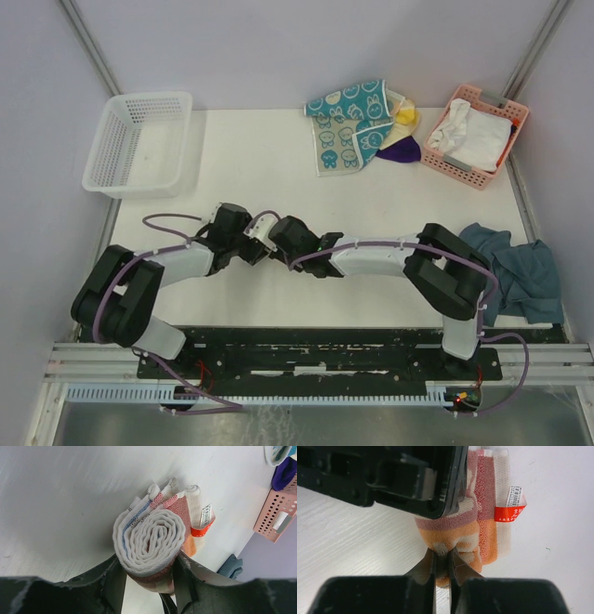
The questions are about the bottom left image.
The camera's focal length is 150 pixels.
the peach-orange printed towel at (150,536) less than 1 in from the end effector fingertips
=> Nope.
